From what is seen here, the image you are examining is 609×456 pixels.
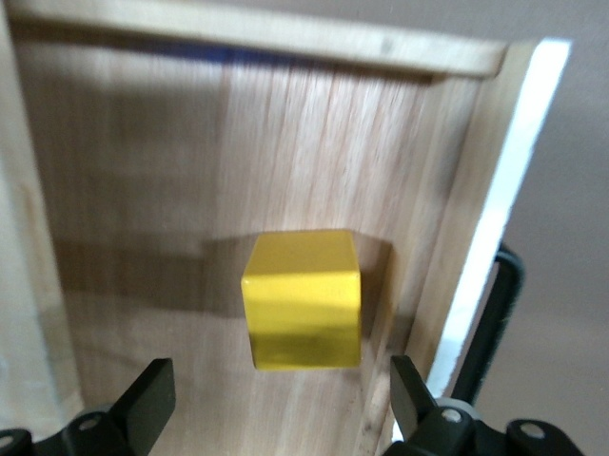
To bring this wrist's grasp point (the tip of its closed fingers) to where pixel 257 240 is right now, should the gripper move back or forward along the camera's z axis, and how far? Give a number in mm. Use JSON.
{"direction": "forward", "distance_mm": 20}

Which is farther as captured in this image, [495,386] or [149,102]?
[495,386]

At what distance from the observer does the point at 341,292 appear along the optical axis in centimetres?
14.8

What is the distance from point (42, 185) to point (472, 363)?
232mm

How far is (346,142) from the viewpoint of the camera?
0.174 meters

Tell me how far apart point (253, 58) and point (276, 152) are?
0.139 ft

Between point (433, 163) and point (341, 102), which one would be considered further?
point (341, 102)

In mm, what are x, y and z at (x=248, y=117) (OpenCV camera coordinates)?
(-27, -52, 171)

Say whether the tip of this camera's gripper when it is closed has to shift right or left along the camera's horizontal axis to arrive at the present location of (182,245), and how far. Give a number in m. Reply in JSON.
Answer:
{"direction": "left", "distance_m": 0.056}

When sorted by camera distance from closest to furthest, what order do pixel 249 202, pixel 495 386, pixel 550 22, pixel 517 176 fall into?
pixel 517 176, pixel 249 202, pixel 550 22, pixel 495 386

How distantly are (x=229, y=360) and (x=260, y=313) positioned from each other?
3.53 inches

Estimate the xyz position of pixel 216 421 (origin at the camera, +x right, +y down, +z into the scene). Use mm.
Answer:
(-62, 131, 249)

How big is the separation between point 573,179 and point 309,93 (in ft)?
0.795

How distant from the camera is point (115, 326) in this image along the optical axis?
220 mm

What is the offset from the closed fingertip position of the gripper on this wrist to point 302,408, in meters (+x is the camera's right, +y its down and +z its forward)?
(0.008, 0.057, 0.075)

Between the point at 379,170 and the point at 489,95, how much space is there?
6.6cm

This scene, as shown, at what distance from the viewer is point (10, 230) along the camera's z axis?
0.134 m

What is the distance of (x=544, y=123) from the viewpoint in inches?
10.78

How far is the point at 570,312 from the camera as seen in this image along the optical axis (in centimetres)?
32.9

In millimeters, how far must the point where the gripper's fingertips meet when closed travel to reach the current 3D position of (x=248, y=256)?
61

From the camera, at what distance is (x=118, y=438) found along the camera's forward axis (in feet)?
0.309

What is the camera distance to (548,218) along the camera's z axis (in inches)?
11.87

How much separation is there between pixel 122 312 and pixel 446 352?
17.9 centimetres

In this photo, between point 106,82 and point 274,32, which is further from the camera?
point 106,82

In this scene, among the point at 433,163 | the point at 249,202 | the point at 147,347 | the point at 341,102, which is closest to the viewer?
the point at 433,163

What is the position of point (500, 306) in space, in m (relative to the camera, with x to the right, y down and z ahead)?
(0.087, 0.034, 0.163)

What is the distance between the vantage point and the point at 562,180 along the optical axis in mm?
289
